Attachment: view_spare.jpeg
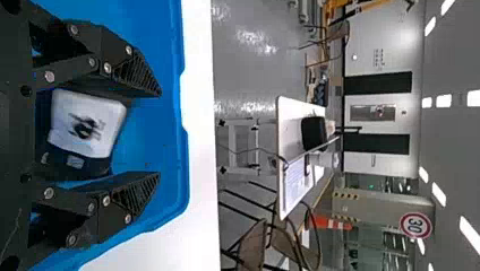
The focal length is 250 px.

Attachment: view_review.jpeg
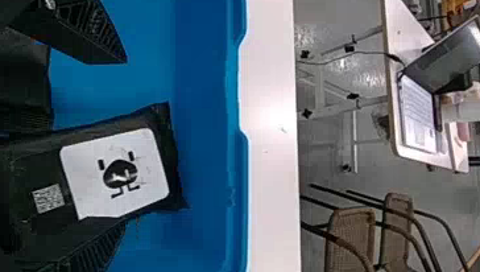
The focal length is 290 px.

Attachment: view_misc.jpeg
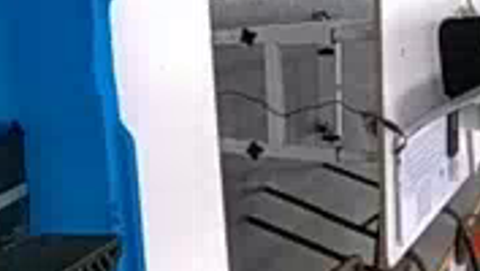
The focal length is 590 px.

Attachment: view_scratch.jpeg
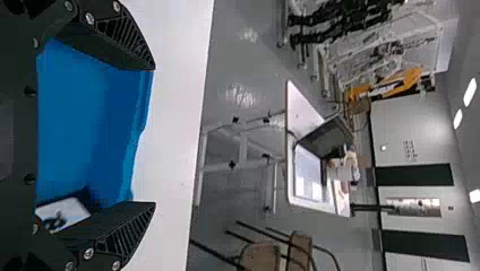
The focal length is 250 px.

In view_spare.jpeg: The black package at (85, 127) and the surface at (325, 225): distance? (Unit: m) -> Approximately 4.95 metres.
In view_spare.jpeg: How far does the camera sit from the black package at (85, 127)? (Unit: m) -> Approximately 0.27 metres.
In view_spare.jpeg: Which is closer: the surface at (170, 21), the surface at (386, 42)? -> The surface at (170, 21).
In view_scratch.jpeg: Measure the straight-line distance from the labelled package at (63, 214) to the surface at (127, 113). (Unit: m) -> Approximately 0.14 metres.
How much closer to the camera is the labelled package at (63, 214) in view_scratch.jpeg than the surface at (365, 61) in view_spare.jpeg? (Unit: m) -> 8.79 metres.
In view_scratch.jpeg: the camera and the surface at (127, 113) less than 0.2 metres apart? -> No.
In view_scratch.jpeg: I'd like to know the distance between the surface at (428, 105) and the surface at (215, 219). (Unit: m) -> Approximately 9.78 metres.
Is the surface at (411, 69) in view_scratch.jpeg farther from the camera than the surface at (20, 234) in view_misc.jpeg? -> Yes.
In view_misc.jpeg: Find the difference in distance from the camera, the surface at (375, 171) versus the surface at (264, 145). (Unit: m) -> Approximately 1.51 metres.
